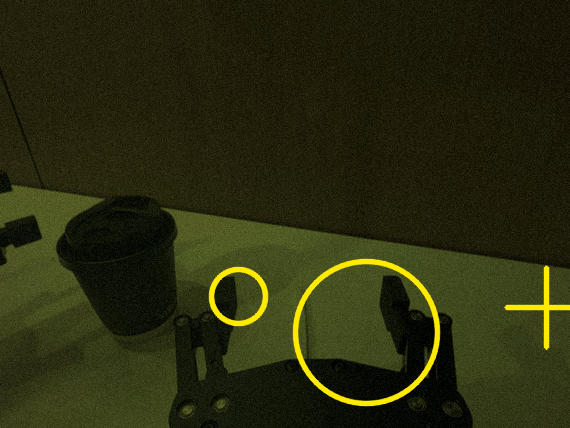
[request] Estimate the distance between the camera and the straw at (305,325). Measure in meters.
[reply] 0.325
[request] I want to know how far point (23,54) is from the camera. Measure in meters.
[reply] 0.480
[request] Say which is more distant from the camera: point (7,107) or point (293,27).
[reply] point (7,107)
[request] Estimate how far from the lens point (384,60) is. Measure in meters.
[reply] 0.346
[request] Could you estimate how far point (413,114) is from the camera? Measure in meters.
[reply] 0.362
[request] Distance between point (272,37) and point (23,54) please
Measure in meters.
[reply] 0.368
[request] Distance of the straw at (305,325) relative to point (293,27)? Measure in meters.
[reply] 0.297
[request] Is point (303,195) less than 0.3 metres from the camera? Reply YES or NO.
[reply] NO.
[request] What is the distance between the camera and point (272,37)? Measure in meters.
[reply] 0.369
